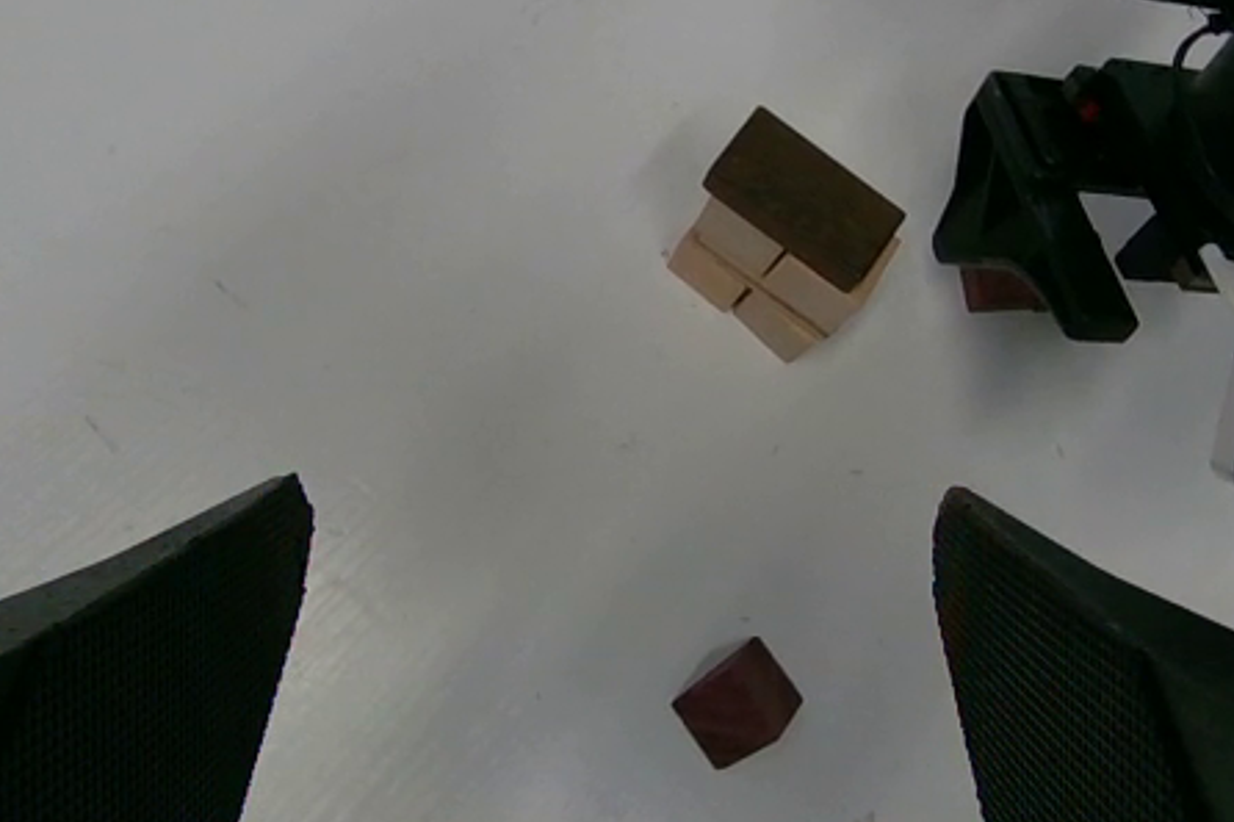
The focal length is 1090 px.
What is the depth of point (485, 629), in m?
0.38
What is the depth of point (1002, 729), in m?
0.12
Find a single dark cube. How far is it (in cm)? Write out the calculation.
Location: (737, 704)
Endpoints: (690, 735), (783, 670)
Size in pixels = √((783 - 690)² + (735 - 670)²) = 113 px
Physical size ≈ 4.0 cm
Distance from the camera = focal length · physical size / size in pixels = 1090 · 4.0 / 113 = 38.6 cm
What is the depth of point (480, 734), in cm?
37.2
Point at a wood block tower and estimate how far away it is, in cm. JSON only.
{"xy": [789, 236], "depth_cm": 34.8}
